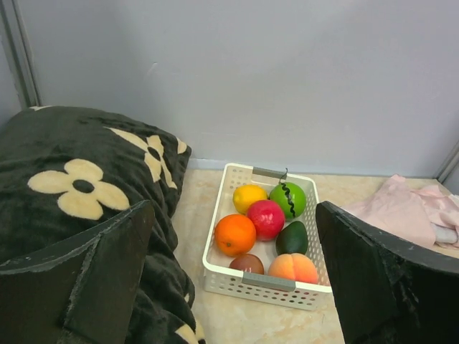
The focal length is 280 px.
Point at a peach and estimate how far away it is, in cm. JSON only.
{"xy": [295, 266], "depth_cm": 44.8}
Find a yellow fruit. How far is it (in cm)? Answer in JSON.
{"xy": [246, 195], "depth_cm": 60.9}
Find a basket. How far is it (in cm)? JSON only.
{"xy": [222, 279], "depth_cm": 43.9}
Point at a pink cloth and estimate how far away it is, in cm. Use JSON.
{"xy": [405, 211], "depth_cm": 63.1}
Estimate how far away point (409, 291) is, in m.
0.070
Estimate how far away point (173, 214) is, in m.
0.608
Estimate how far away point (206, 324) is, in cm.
43.0
